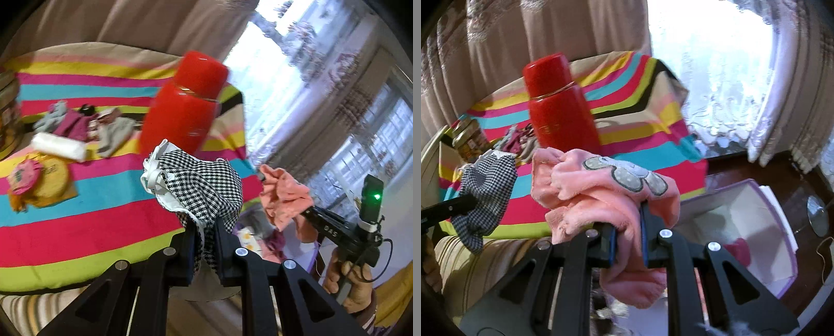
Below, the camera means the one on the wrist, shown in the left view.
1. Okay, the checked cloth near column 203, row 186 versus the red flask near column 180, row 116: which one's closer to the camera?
The checked cloth
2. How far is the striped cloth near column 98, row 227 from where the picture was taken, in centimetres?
19.4 centimetres
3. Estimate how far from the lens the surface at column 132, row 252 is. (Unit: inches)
7.9 inches
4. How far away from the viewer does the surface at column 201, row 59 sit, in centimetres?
18.8 centimetres
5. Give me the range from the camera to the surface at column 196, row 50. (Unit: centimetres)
50.2 centimetres
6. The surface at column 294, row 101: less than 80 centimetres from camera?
No
